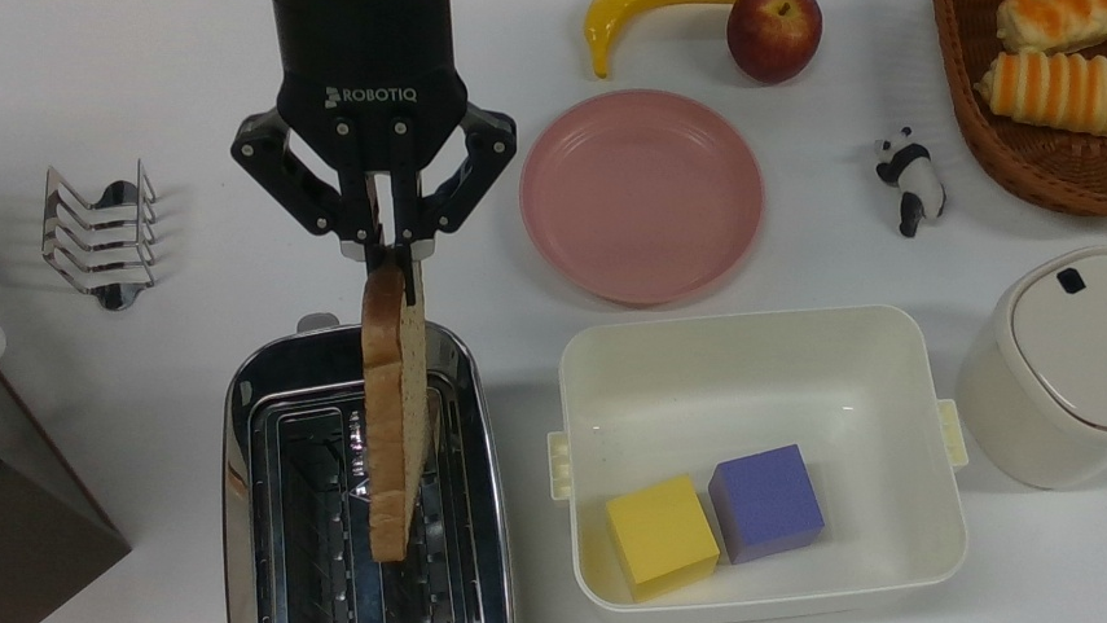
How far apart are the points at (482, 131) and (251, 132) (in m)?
0.104
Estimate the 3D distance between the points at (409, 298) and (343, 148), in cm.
9.1
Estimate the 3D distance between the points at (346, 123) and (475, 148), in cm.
5.9
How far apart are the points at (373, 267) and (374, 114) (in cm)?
8.2
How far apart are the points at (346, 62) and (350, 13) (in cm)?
2.1
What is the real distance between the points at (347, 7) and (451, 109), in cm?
7.2
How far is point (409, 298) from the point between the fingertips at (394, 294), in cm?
1.4
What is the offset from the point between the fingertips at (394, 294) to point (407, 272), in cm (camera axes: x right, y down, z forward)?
1.0, -1.1, -2.0
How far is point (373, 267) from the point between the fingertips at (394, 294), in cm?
2.7
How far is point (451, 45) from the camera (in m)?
0.506
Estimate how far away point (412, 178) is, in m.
0.530
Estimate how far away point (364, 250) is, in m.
0.561
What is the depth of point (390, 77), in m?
0.482
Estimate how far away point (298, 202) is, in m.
0.537
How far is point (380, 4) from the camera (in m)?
0.464
